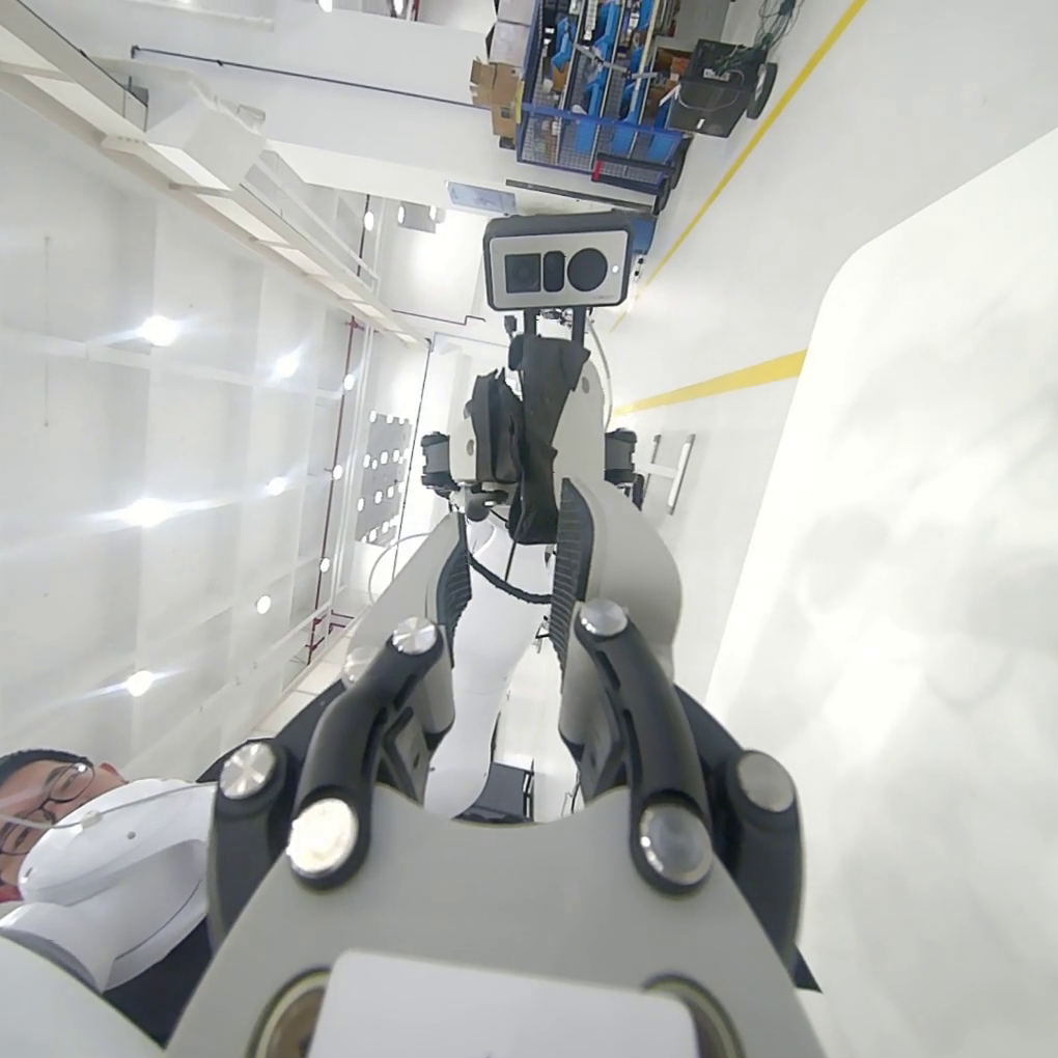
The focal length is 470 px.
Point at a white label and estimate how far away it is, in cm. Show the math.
Position in the image: (397, 1025)
Edges: (318, 1023), (692, 1023)
Size in pixels = 692 - 318 = 374 px
True size ≈ 3.7 cm
Distance = focal length · true size / size in pixels = 470 · 3.7 / 374 = 4.6 cm
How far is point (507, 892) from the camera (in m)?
0.056
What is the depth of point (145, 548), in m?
5.090
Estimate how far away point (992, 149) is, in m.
1.112
